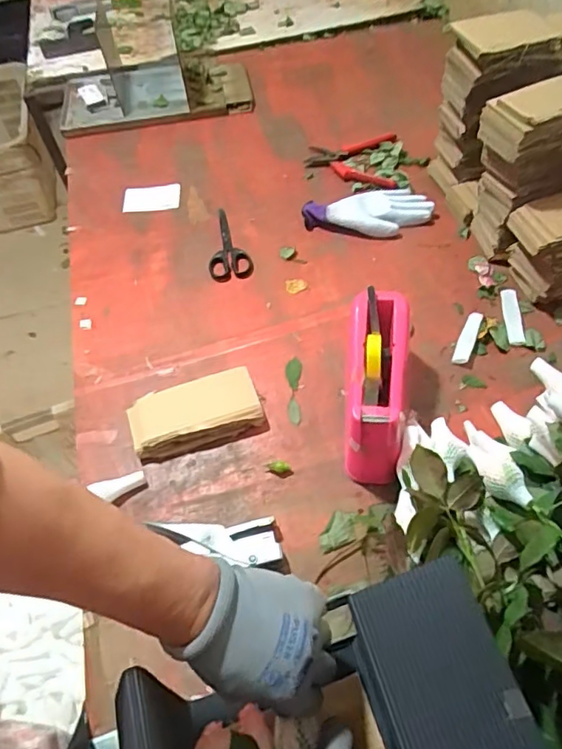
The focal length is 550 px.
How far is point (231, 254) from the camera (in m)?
0.873
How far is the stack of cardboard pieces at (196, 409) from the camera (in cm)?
67.3
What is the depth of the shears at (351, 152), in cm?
99.5
